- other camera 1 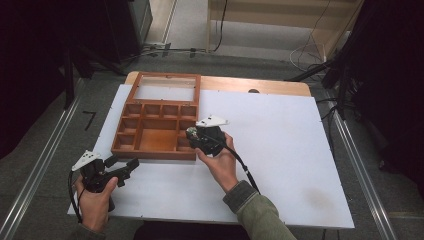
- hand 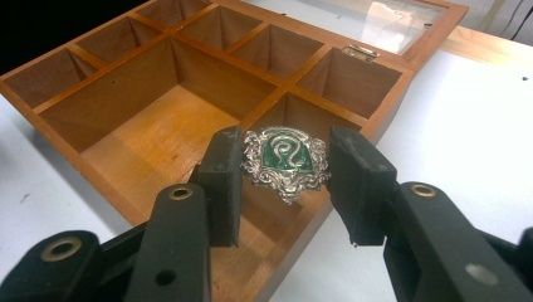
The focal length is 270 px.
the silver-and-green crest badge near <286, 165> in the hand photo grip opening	3.1 centimeters
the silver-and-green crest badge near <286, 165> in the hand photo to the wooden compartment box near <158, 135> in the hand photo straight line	17.7 centimeters
